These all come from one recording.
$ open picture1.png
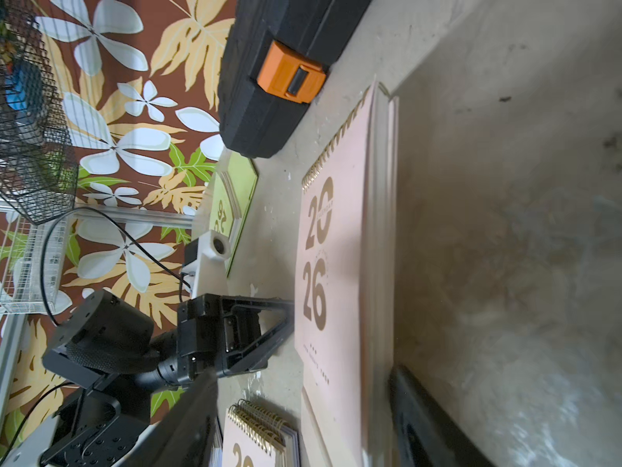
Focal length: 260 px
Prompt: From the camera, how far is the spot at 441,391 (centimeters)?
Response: Approximately 13.9 cm.

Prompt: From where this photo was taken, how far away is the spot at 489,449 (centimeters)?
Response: Approximately 11.9 cm.

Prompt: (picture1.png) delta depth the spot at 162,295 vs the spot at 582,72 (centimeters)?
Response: Approximately 74.7 cm.

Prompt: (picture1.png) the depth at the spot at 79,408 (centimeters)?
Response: Approximately 24.8 cm.

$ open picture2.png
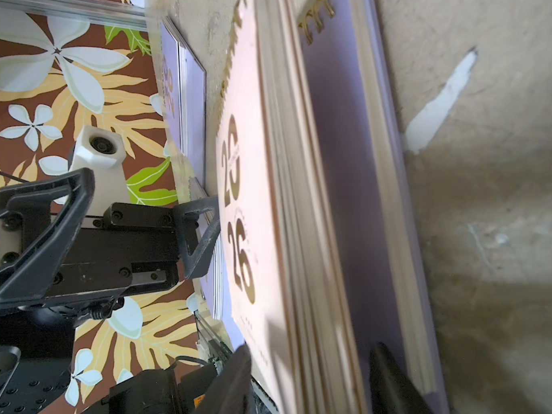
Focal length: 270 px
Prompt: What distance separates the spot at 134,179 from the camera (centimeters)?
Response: Approximately 72.6 cm.

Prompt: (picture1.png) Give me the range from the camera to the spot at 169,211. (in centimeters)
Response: Approximately 91.2 cm.

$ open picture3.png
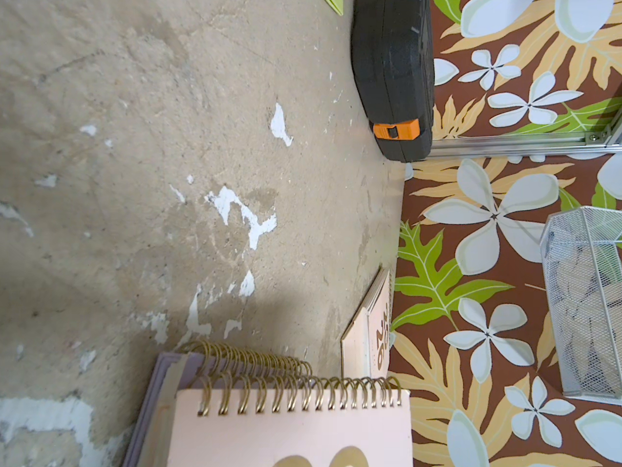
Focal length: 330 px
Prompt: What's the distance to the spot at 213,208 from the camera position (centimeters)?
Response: Approximately 15.4 cm.

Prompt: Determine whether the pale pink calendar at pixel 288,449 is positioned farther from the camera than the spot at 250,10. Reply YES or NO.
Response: NO.

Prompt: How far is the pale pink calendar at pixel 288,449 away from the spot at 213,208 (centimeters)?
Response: Approximately 10.2 cm.

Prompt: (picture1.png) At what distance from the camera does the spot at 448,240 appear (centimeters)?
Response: Approximately 14.1 cm.

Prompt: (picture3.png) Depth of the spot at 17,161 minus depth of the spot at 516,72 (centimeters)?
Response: Approximately -51.1 cm.

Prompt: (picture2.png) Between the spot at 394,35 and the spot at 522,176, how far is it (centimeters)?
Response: Approximately 6.1 cm.

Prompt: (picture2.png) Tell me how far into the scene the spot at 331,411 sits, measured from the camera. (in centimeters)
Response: Approximately 6.9 cm.

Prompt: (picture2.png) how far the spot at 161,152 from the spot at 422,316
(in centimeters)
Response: Approximately 77.5 cm.

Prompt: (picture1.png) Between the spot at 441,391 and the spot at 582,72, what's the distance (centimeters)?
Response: Approximately 14.3 cm.

